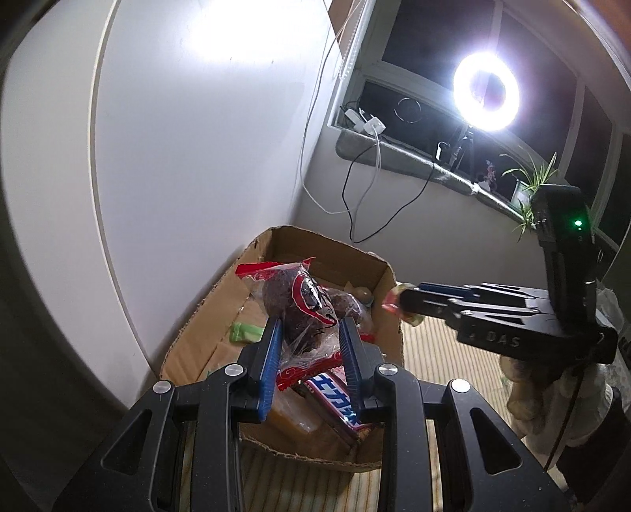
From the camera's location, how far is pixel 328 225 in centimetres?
71.8

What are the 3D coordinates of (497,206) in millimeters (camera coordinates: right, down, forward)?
(584, -173, 577)

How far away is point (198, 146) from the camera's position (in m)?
0.13

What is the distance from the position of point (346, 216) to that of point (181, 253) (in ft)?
1.92

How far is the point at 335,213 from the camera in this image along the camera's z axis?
2.280 feet

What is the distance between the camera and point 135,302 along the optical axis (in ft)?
0.36

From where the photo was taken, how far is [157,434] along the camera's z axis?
0.04 meters

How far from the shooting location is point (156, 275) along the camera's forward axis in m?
0.13

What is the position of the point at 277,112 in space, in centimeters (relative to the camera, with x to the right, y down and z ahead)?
(-3.8, -16.8, 23.5)

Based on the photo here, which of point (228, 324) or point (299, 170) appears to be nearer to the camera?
point (228, 324)

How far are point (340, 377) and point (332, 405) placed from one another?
0.118 ft

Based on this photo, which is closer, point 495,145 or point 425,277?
point 425,277

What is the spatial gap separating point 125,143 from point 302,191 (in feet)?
1.97

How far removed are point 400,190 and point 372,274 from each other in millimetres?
403

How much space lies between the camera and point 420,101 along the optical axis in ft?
3.48

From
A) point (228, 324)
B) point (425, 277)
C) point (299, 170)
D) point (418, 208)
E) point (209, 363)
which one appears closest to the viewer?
point (209, 363)

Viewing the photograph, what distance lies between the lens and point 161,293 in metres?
0.14
